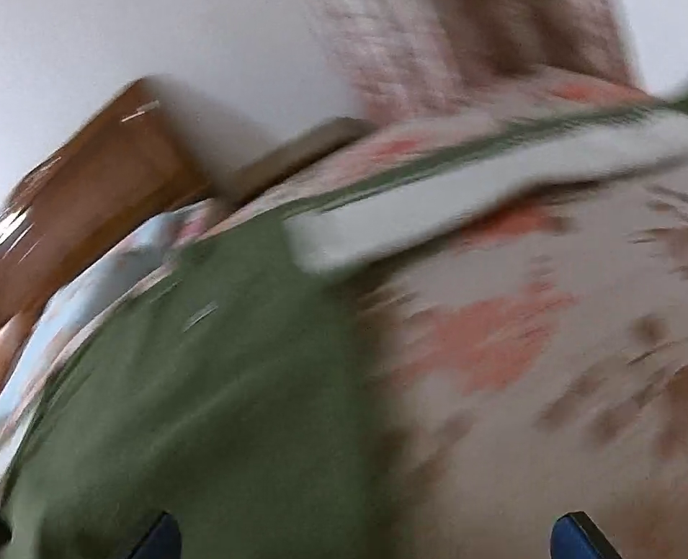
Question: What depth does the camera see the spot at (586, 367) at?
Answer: Along the camera's viewing axis, the spot at (586, 367) is 0.165 meters out.

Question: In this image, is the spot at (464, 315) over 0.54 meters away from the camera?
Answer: no

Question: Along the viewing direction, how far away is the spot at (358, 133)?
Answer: Along the camera's viewing axis, the spot at (358, 133) is 1.594 meters out.

